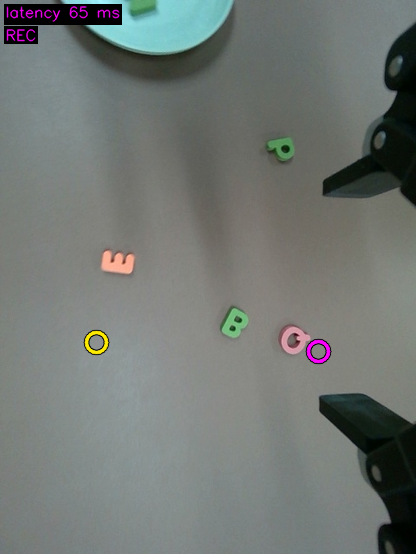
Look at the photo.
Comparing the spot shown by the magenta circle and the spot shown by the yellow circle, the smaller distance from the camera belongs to the spot shown by the yellow circle.
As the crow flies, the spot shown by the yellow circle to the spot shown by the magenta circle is two hundred sixty-four millimetres.
